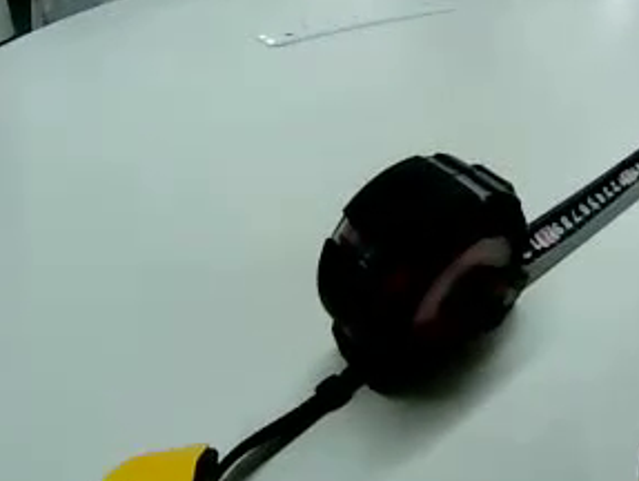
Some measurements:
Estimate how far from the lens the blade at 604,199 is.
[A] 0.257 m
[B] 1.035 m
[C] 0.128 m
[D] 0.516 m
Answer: [A] 0.257 m
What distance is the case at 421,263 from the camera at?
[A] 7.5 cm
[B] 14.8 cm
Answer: [B] 14.8 cm
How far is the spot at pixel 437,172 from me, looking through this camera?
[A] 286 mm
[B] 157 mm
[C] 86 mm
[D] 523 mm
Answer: [B] 157 mm
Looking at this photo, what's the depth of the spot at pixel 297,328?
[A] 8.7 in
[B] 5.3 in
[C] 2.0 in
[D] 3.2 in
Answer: [A] 8.7 in
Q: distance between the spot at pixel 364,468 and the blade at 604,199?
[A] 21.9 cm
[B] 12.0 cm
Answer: [A] 21.9 cm
